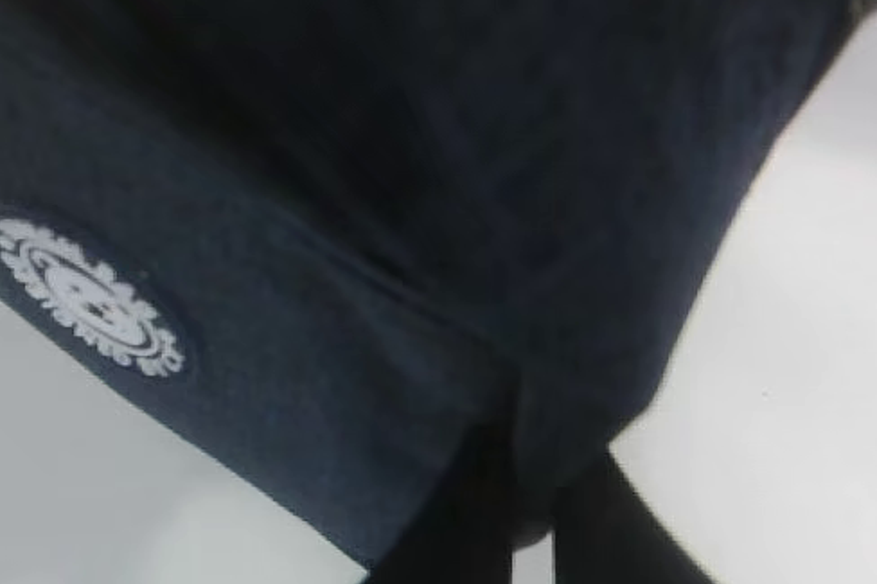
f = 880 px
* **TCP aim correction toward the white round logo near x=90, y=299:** 71 millimetres left, 19 millimetres up
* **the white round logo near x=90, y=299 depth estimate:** 142 millimetres
